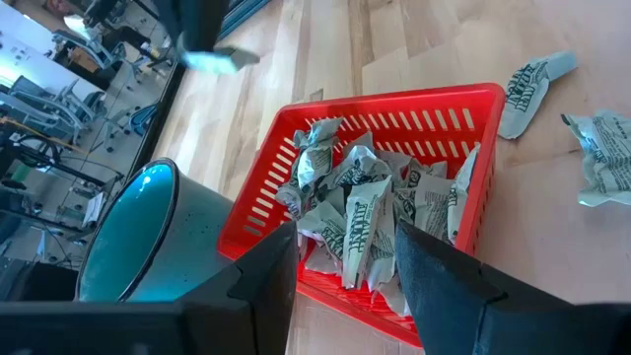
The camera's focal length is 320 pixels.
What's the forward offset of the packet seen at 362,205 from the fingertips along the tool axis?

Estimated 60 millimeters.

how far left-right is the packet seen at 362,205 relative to the hand

Roughly 13 millimeters to the right for the packet seen at 362,205.

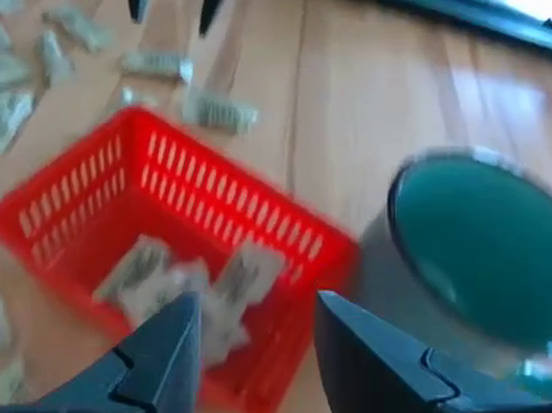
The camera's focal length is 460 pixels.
What's the forward offset of the teal mug from the fingertips along the tool axis?

Estimated 140 millimeters.

how far left-right is the teal mug relative to the hand

Roughly 138 millimeters to the right for the teal mug.

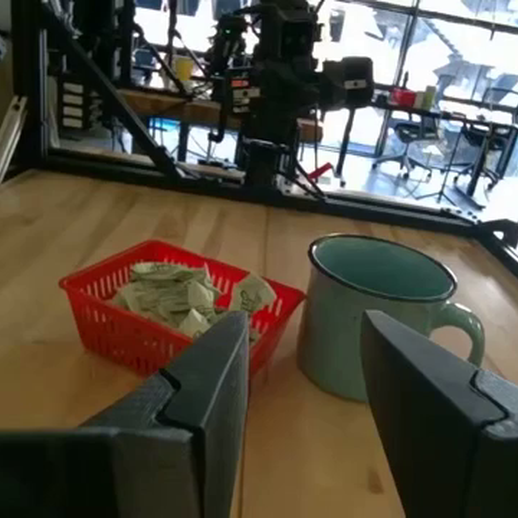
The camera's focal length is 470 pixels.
What's the forward offset of the cup seen at 374,274 from the fingertips along the tool axis?

Estimated 268 millimeters.

how far left-right is the cup seen at 374,274 relative to the hand

Roughly 77 millimeters to the right for the cup seen at 374,274.

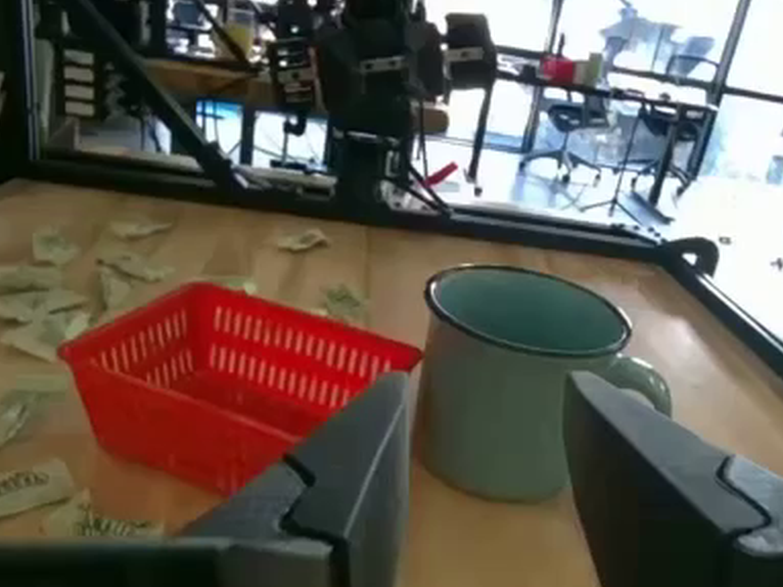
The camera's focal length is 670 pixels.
What's the forward offset of the teal mug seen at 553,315 from the fingertips along the tool axis?

Estimated 275 millimeters.

how far left-right is the teal mug relative to the hand

Roughly 57 millimeters to the right for the teal mug.

